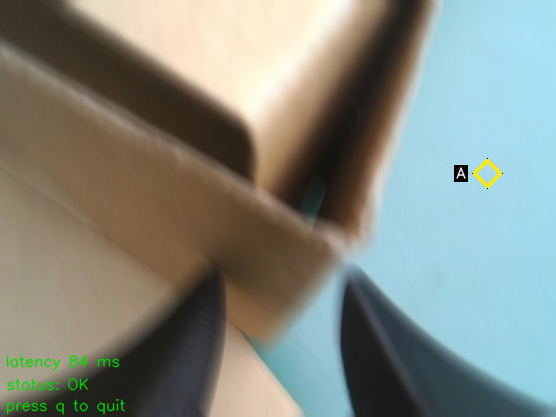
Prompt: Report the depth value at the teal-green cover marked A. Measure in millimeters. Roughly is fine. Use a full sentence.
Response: The camera sees the teal-green cover marked A at a depth of 289 millimetres.

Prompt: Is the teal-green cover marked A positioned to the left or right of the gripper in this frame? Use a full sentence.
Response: Horizontally, the teal-green cover marked A is offset from the gripper to the right.

